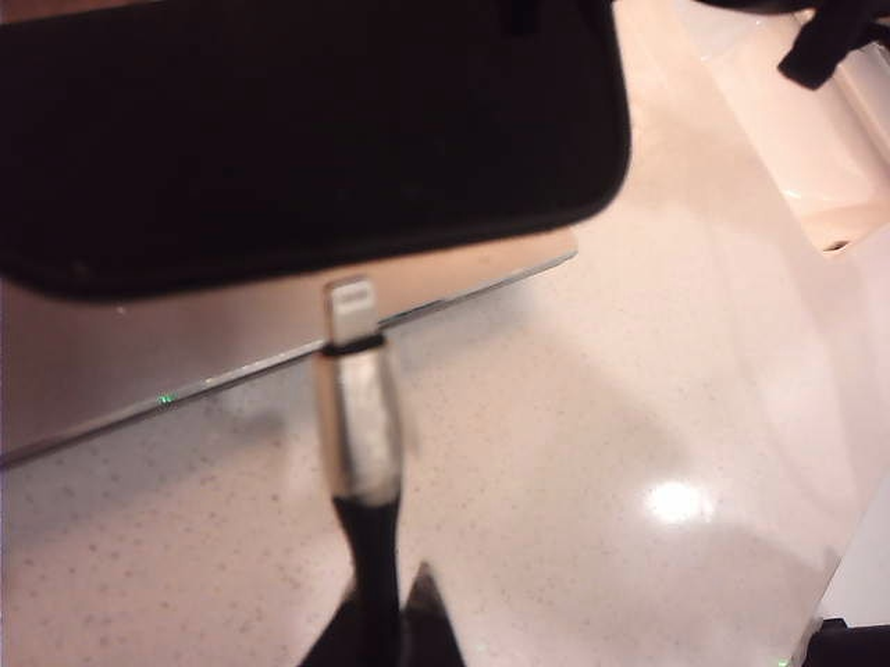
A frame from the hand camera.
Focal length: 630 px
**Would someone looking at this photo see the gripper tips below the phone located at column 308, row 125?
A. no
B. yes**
B

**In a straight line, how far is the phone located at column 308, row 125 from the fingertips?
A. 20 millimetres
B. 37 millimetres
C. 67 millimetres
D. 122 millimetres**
C

